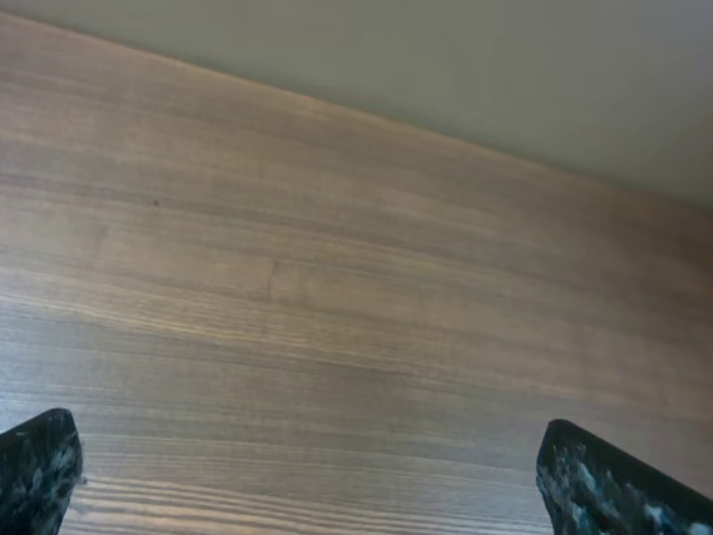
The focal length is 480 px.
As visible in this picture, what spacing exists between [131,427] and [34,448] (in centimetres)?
32.0

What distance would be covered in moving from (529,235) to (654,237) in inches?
9.73

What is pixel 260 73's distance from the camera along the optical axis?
64.0cm

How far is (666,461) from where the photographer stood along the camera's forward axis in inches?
21.15

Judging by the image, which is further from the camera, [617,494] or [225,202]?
[225,202]

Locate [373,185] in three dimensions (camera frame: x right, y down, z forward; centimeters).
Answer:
(2.0, -10.3, 60.6)

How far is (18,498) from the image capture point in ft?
0.241

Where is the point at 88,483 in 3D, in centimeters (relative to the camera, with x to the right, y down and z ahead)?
(-19.2, 15.5, 32.7)

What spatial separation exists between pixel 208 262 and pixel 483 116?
0.468 meters

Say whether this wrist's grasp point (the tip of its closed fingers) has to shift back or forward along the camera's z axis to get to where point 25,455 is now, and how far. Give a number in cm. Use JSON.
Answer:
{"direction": "back", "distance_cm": 2.2}

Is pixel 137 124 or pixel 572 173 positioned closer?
pixel 137 124

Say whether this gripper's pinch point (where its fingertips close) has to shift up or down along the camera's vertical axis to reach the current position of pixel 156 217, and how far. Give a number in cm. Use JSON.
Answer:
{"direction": "up", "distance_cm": 8.4}

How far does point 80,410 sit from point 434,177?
0.497 metres

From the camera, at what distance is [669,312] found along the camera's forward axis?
68.1cm

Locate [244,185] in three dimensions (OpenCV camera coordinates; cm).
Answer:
(-12.6, -9.2, 53.0)

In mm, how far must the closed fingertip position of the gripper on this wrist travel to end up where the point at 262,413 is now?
327

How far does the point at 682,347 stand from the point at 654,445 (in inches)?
6.74

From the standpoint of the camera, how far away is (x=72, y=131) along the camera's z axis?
48.4 centimetres

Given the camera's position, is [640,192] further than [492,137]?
Yes

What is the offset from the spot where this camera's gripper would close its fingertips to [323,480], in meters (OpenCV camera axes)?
(-0.019, 0.140, 0.297)

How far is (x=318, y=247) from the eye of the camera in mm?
521

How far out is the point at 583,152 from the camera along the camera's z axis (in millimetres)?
780

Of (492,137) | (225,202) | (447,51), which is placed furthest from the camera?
(492,137)

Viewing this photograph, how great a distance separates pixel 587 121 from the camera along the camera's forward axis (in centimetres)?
73.1

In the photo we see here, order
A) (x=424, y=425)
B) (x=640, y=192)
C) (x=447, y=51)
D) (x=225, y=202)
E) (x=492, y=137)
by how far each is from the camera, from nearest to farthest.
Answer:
(x=424, y=425) → (x=225, y=202) → (x=447, y=51) → (x=492, y=137) → (x=640, y=192)

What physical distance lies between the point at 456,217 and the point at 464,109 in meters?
0.181

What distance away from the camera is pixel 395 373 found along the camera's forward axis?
47.2 centimetres
